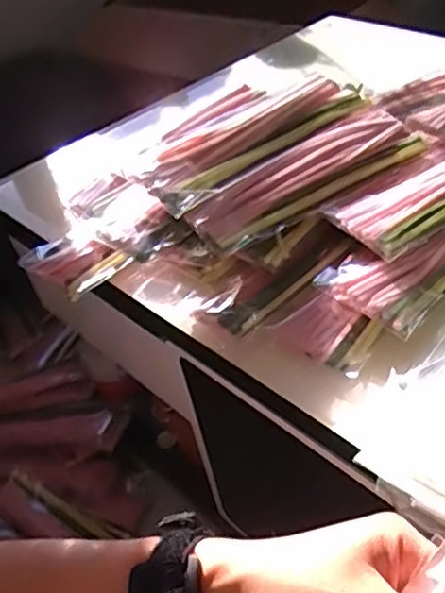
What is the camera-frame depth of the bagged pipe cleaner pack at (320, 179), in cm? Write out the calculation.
Edges: (196, 232), (403, 124)
Physical size parallel to the image plane ≈ 24.6 cm
Size in the image = √((403 − 196)² + (232 − 124)²) = 233 px
Focal length ≈ 610 px
Depth = focal length × physical size / size in the image = 610 × 24.6 / 233 = 64.4 cm
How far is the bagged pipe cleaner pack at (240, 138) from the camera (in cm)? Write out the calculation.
Edges: (161, 201), (353, 84)
Physical size parallel to the image plane ≈ 24.6 cm
Size in the image = √((353 − 161)² + (201 − 84)²) = 225 px
Depth = focal length × physical size / size in the image = 610 × 24.6 / 225 = 66.7 cm
